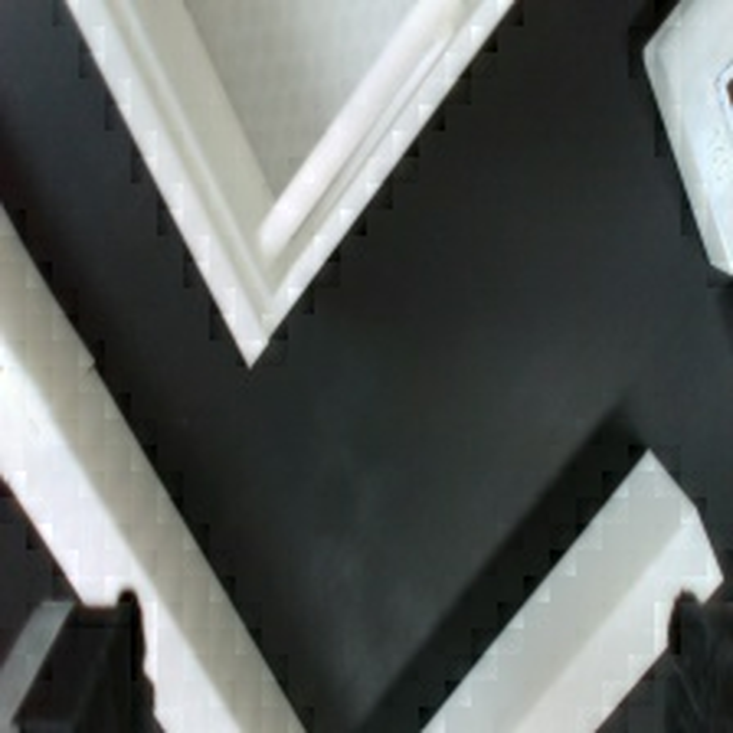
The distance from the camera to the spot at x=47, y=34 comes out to 171 millimetres.
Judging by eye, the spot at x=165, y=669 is 174 millimetres from the camera.
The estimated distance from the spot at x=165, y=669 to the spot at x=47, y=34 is 125 millimetres.
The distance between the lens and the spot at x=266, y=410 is 195 millimetres.
